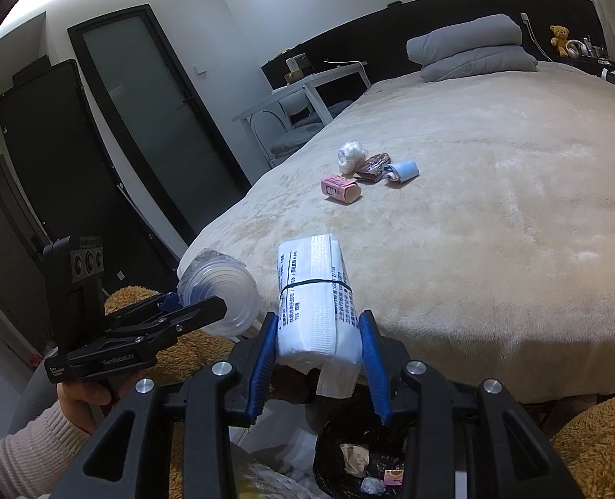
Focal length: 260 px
For the dark door @ (158, 118) and the cup @ (222, 292), which is farther from the camera? The dark door
distance from camera to the black-lined trash bin @ (333, 446)? Round it. Approx. 0.44 meters
Let me know the depth of the white tissue pack @ (316, 301). Round it. Approx. 0.11 meters
Quick one: depth of the spot at pixel (197, 196)? Round it. Approx. 1.62 meters
What depth does the camera see the spot at pixel (143, 119) at? Round it. Approx. 1.26 meters
Q: distance between the cup @ (222, 292) and the spot at pixel (143, 119)? Round it. Approx. 1.68 meters
Give me the depth of the spot at pixel (375, 284). Round it. Approx. 0.25 meters
